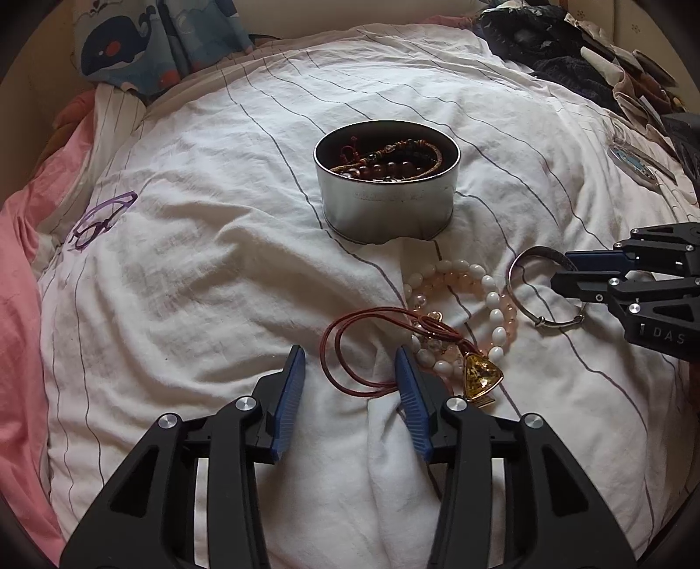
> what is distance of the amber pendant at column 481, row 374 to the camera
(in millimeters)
About 109 millimeters.
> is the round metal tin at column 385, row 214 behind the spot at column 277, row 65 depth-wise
Nope.
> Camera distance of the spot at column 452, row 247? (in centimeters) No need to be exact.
About 16 centimeters.
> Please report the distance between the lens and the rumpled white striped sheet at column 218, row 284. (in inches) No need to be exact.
About 6 inches.
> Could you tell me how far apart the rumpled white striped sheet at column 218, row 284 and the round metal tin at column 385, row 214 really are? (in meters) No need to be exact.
About 0.11 meters.
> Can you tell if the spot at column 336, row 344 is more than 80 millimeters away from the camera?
Yep.
